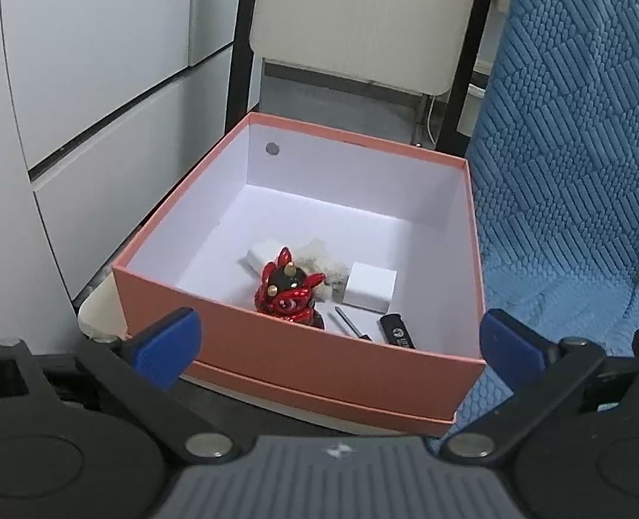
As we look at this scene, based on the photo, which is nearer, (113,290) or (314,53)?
(113,290)

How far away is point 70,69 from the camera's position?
1.346 feet

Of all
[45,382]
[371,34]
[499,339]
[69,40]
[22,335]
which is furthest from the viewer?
[371,34]

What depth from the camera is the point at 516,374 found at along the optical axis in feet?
0.368

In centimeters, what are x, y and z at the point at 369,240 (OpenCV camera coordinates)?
(6.6, -2.5, 58.8)

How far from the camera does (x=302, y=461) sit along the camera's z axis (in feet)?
0.199

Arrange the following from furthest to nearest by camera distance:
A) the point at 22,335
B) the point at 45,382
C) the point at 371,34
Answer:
the point at 371,34 > the point at 22,335 > the point at 45,382

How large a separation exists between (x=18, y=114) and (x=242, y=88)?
35.1 cm

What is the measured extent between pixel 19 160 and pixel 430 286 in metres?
0.490

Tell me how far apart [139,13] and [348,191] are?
1.257 feet

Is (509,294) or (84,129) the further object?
(509,294)

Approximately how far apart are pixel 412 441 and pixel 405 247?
0.536m

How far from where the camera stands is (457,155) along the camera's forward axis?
58.5 cm

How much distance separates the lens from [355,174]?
600 millimetres

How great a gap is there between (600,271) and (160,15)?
0.758m

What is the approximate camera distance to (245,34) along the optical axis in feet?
1.891

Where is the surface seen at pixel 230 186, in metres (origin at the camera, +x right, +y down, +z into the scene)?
(-0.122, -0.098, 0.591)

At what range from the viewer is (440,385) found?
0.328 m

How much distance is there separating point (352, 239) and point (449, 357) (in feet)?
0.991

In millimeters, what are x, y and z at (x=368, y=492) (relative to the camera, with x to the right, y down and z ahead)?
(6, 32, 54)

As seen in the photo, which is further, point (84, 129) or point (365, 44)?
point (365, 44)

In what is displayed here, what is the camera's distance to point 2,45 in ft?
0.980

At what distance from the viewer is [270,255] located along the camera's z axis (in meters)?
0.506
